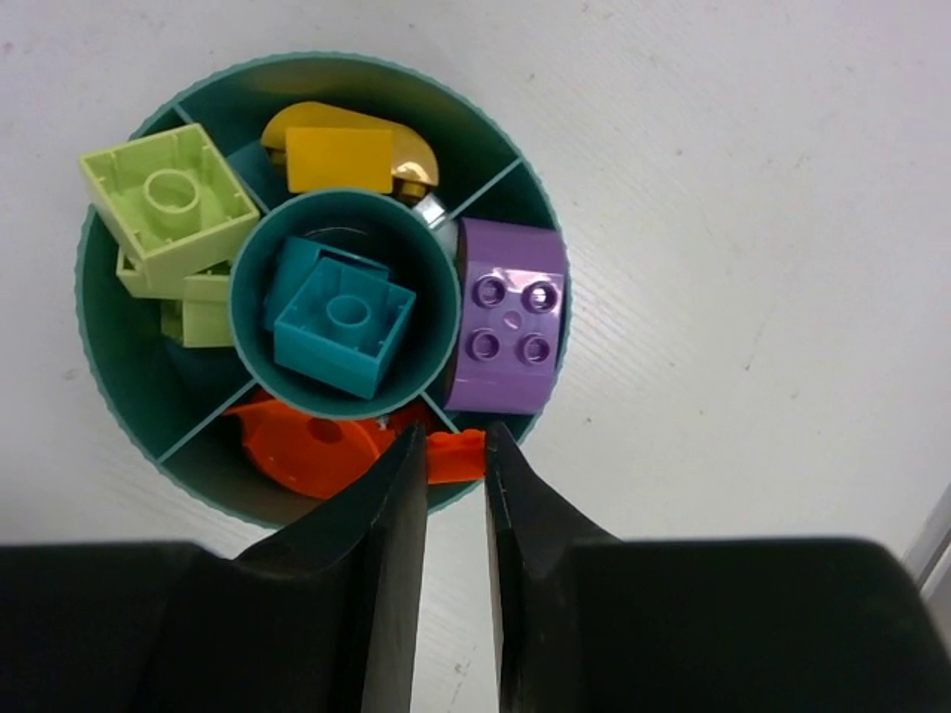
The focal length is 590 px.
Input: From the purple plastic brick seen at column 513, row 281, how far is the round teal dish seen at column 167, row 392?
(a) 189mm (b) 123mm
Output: b
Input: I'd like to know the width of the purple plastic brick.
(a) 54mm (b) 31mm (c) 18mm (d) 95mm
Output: b
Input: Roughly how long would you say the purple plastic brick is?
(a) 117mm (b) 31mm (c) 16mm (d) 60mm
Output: d
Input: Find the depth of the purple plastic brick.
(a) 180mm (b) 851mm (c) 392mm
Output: a
